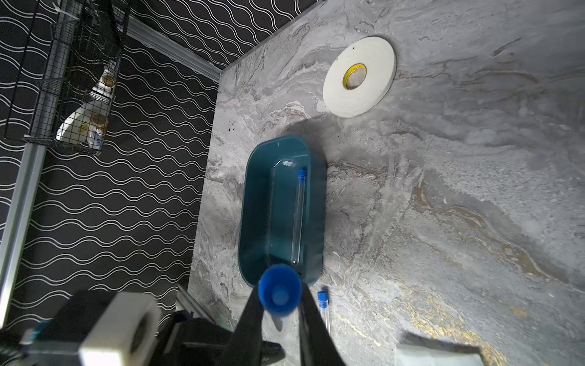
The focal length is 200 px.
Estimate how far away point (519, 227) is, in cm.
19.6
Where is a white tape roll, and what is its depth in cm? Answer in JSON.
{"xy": [368, 56], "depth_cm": 32.5}
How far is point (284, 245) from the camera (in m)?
0.397
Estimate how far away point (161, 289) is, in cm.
66.6
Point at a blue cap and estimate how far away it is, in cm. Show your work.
Location: (281, 285)
Opposite edges: (258, 284), (301, 295)
Span in pixels = √((301 − 258)² + (295 − 284)²) = 44 px
Physical span ≈ 1.6 cm
Depth = focal length × physical span / span in pixels = 200 × 1.6 / 44 = 7.3 cm
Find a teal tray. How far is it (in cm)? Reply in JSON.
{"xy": [283, 155], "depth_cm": 41.6}
